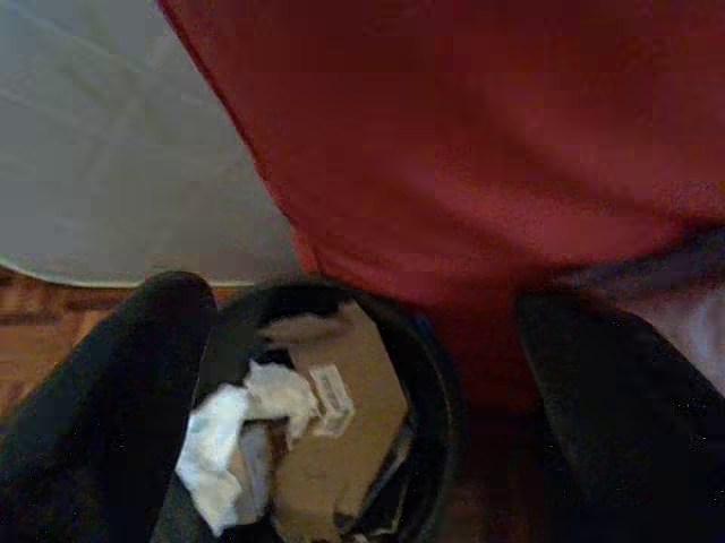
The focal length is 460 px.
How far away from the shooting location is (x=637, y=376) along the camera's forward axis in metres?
0.066

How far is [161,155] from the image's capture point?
482 mm

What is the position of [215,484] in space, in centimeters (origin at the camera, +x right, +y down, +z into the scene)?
(-14.6, 21.4, 44.8)

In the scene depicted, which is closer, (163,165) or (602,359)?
(602,359)

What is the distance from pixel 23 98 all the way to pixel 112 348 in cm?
47.3

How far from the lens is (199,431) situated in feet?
1.502

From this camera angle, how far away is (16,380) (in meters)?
0.756

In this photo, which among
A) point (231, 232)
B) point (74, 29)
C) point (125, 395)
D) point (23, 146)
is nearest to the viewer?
point (125, 395)

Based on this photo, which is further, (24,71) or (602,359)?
(24,71)

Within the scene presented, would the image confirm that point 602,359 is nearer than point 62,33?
Yes

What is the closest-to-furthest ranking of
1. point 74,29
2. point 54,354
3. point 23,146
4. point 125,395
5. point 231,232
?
point 125,395
point 74,29
point 23,146
point 231,232
point 54,354

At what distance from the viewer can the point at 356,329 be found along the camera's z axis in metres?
0.496

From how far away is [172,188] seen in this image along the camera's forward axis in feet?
1.746

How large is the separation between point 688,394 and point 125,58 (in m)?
0.440

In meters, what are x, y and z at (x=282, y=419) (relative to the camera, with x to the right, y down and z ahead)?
(-0.101, 0.186, 0.561)

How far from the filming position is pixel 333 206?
0.284 m

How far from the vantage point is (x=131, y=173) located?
1.673 ft

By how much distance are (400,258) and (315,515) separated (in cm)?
28.0

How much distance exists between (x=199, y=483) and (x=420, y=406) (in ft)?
0.761

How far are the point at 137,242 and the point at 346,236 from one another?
1.476 feet

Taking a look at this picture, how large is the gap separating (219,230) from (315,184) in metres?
0.393

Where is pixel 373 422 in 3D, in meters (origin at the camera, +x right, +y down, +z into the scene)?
(0.009, 0.171, 0.505)

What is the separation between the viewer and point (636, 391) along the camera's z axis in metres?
0.066
